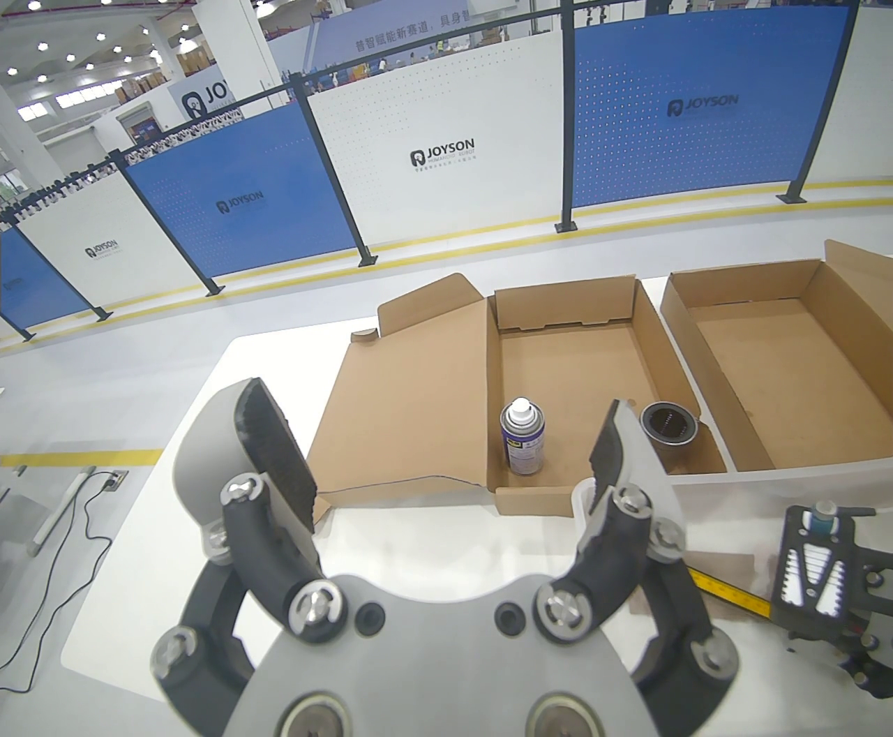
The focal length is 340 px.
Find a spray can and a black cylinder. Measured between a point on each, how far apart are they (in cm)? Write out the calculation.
Spray can: at (522, 444), depth ≈ 33.4 cm
Black cylinder: at (670, 429), depth ≈ 33.0 cm
Difference across the image ≈ 15.1 cm
Depth difference = 33.4 - 33.0 = 0.4 cm
Total distance = √(difference across the image² + depth difference²) = √(15.1² + 0.4²) = 15.1 cm
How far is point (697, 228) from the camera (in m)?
1.925
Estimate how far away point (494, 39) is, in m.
1.663
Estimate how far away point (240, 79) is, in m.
2.006
